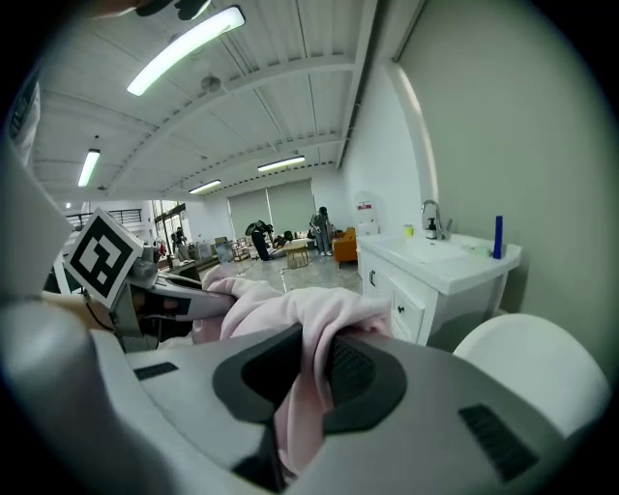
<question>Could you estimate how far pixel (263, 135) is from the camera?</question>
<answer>~235 centimetres.</answer>
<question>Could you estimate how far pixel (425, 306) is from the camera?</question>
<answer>~41 centimetres.</answer>
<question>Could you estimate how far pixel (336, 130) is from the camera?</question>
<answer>~250 centimetres.</answer>
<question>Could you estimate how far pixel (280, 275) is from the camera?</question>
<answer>~293 centimetres.</answer>
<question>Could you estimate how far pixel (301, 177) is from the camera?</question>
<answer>~435 centimetres.</answer>
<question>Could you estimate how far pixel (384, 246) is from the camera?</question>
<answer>~80 centimetres.</answer>
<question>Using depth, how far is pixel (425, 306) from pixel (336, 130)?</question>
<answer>~346 centimetres.</answer>
